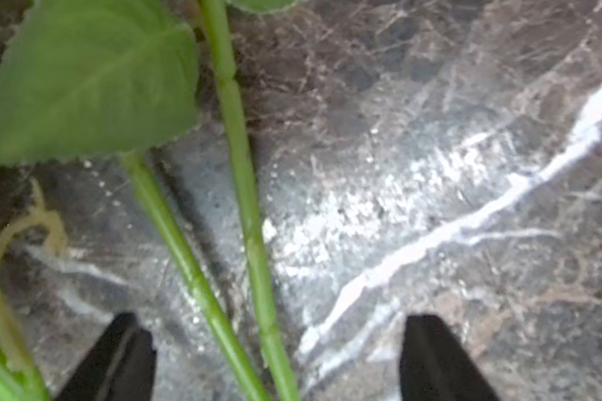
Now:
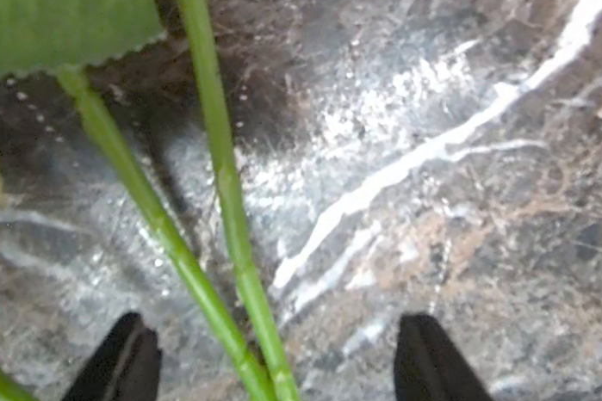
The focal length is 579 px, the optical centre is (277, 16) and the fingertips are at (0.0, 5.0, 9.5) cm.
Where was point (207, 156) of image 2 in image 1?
[240, 225]
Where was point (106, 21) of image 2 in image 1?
[152, 117]
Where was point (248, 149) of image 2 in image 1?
[277, 221]
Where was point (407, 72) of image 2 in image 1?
[423, 160]
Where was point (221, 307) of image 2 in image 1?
[250, 368]
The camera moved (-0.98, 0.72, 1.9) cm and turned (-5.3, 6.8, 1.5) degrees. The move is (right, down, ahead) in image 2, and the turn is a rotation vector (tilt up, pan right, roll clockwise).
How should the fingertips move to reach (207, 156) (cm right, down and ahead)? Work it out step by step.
Match in image 1: (240, 225)
Lens distortion: small
Corrected for the turn = (240, 225) rotated by (5.3, -6.8, -1.5) degrees = (177, 170)
Disparity in x = 177 - 207 = -30 px
Pixels from centre = 177 - 277 = -100 px
Depth = (focal length × move right - pixels from centre × move ahead) / disparity = (579 × (-0.98) - (-100) × 1.9) / (-30) = (-567.42 - (-190)) / (-30) = -377.42 / (-30) = 12.6 cm
Right of the camera ≈ -1.5 cm
Down from the camera ≈ 2.8 cm
Offset = (right, down, depth) - fingertips = (-1.5, 2.8, 12.6) - (0.0, 5.0, 9.5) = (-1.5, -2.2, 3.1) cm
Between the fingers? no
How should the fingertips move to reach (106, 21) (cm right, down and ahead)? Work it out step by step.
Match in image 1: (152, 117)
Lens distortion: small, but non-square pixels can throw off triangulation
Depth by eye ≈ 7.9 cm
Right of the camera = (x - centre x) × depth / focal length = (106 - 277) × 7.9 / 579 = -2.3 cm
Down from the camera = (y - centre y) × depth / focal length = (21 - 16) × 7.9 / 579 = 0.1 cm
Offset = (right, down, depth) - fingertips = (-2.3, 0.1, 7.9) - (0.0, 5.0, 9.5) = (-2.3, -4.9, -1.6) cm
Between the fingers? no
